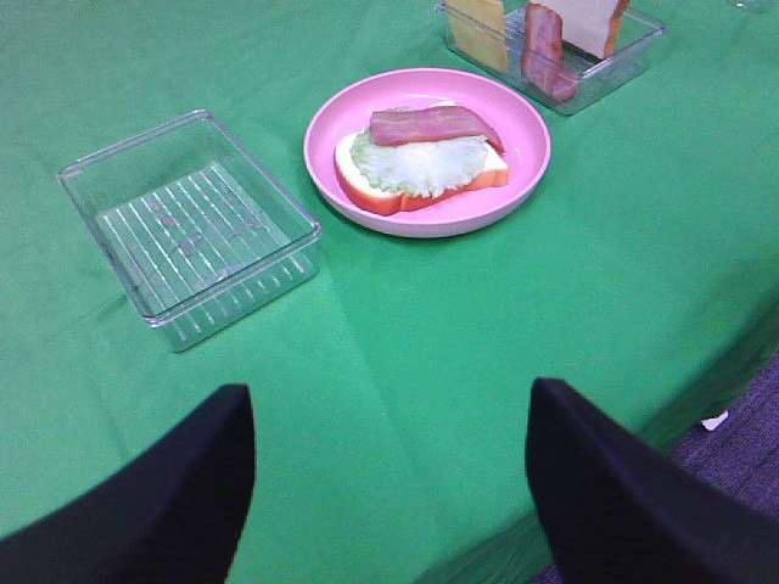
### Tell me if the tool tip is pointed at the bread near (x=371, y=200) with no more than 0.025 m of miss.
no

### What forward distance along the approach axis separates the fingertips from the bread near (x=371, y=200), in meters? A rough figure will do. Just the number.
0.37

